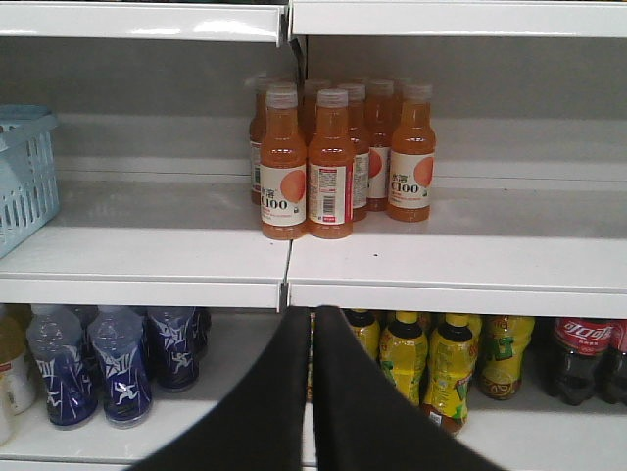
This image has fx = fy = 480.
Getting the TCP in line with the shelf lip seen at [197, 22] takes 101 mm to the left and 80 mm up.
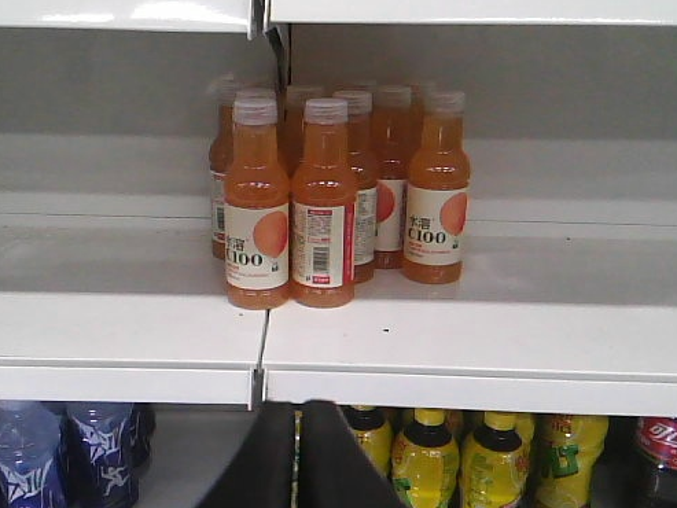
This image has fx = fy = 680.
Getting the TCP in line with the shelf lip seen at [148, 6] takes 93 mm to the left and 78 mm up.
